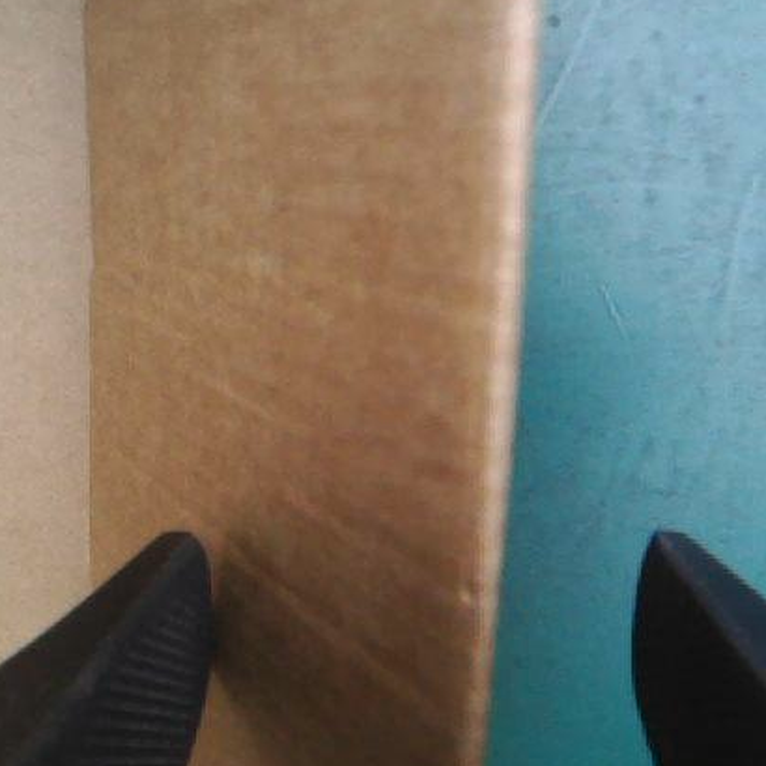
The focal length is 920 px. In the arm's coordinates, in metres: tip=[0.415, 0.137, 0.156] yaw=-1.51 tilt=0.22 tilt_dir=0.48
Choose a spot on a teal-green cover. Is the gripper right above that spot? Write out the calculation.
Teal-green cover: at (765, 357)
Spot straight below the gripper: (417, 598)
Offset right in the image ≈ 0.064 m
Offset up in the image ≈ 0.022 m
Image right, in the arm's axes = (cos(yaw), sin(yaw)) = (cos(-1.51), sin(-1.51)) = (0.061, -0.998)
Image up, in the arm's axes = (-sin(yaw), cos(yaw)) = (0.998, 0.061)
Move = offset right * image right + offset up * image up = 0.064 * (0.061, -0.998) + 0.022 * (0.998, 0.061) = (0.026, -0.063) m
Target = tip + move = (0.415, 0.137) + (0.026, -0.063) = (0.441, 0.074) m
Length of the move = sqrt(0.026^2 + (-0.063)^2) = 0.068 m
Lined up (within 0.02 m)? 0.068 >= 0.02, so no
